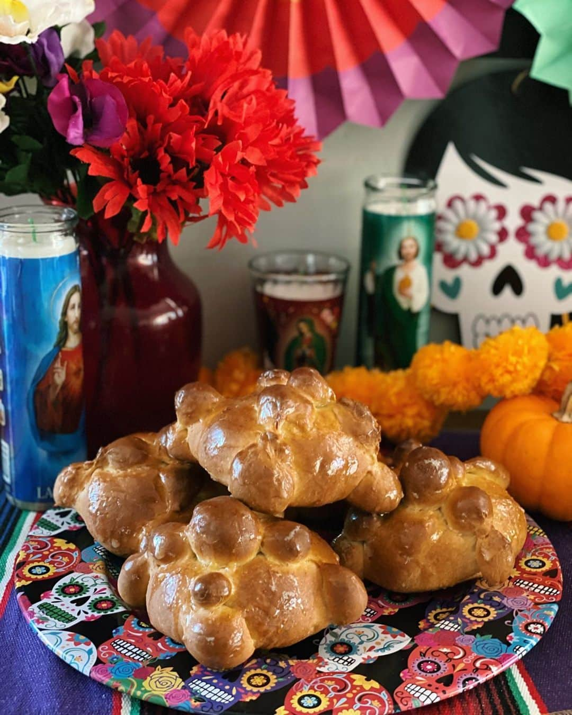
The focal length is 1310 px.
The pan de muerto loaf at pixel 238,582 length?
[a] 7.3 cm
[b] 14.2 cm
b
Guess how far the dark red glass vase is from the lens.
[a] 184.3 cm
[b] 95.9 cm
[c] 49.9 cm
b
